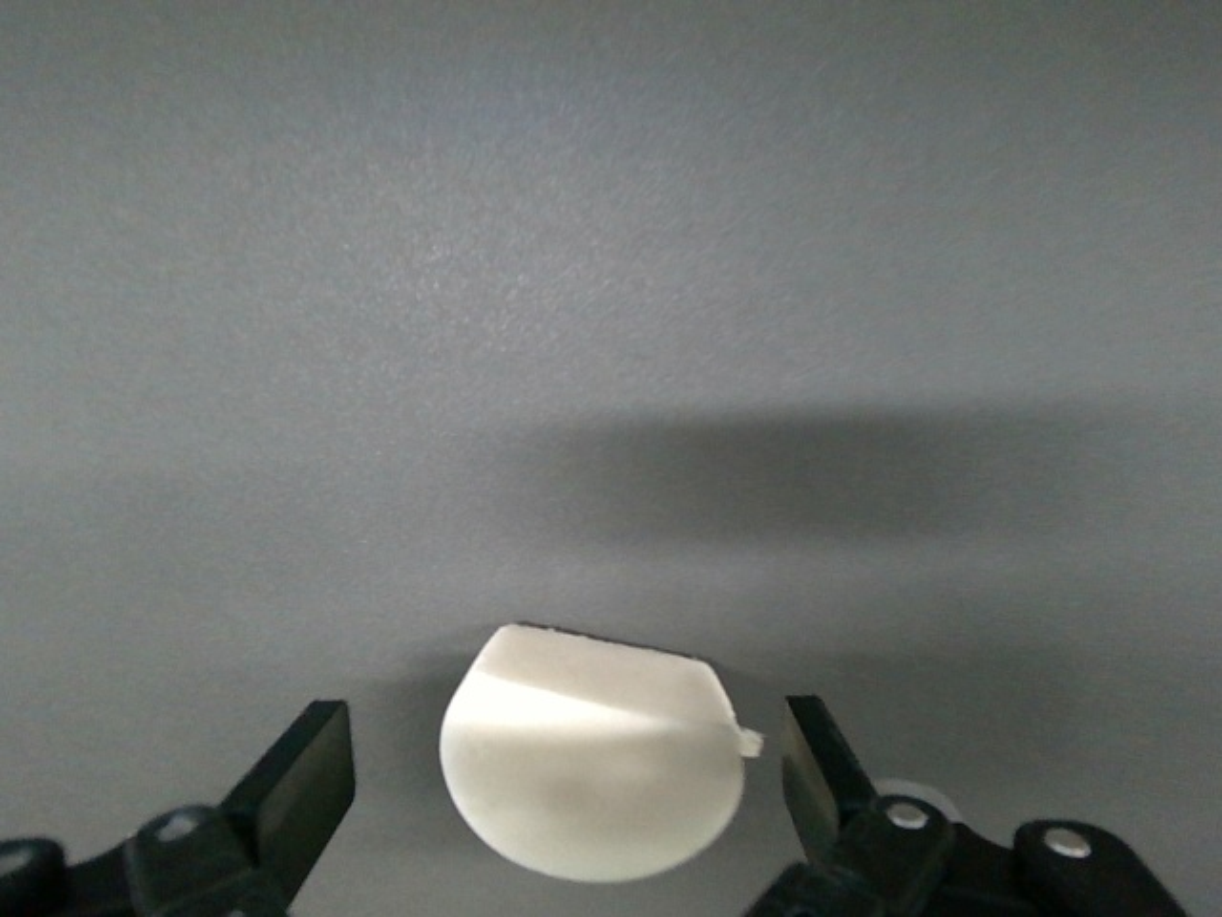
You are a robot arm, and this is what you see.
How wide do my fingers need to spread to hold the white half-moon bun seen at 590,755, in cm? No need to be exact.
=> 7 centimeters
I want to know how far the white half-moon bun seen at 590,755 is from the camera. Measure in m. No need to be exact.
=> 0.15 meters
